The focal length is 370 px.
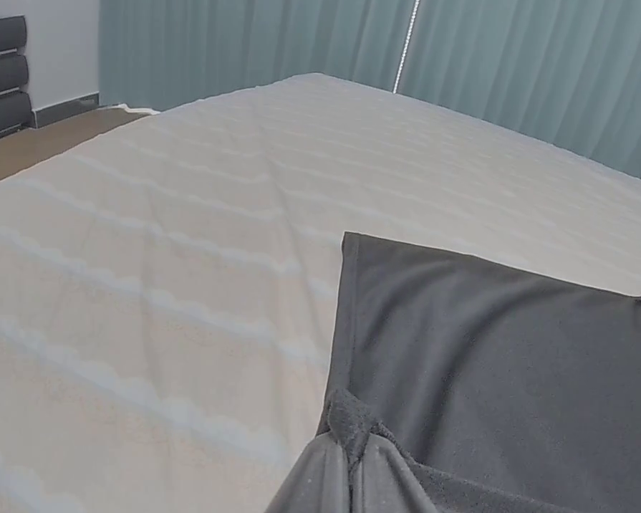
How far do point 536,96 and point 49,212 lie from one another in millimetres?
1734

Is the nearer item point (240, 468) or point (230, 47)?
point (240, 468)

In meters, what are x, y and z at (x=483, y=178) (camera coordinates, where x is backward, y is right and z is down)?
(-0.634, 0.296, -0.143)

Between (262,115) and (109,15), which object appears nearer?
(262,115)

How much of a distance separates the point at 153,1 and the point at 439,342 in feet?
7.000

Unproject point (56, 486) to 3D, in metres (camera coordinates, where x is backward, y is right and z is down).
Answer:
(-0.146, -0.133, 0.114)

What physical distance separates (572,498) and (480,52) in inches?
64.78

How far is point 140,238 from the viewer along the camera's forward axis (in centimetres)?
31.9

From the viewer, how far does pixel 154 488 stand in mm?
159

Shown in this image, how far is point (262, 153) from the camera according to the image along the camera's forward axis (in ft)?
1.742

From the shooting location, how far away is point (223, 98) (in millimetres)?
775

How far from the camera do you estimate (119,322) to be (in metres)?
0.239

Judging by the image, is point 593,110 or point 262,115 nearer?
point 262,115

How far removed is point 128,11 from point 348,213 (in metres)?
2.054

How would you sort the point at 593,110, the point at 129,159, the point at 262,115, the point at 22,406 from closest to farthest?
the point at 22,406 → the point at 129,159 → the point at 262,115 → the point at 593,110

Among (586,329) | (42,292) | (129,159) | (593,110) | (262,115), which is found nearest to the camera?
(42,292)

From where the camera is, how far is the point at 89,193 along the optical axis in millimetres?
363

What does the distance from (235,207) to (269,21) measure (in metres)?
1.541

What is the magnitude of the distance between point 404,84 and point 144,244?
1.509m

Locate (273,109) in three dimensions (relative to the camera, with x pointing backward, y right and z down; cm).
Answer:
(-76.4, -10.3, -31.3)

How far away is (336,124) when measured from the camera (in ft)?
2.446

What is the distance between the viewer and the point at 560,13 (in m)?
1.171

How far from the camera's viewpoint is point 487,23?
1286 mm
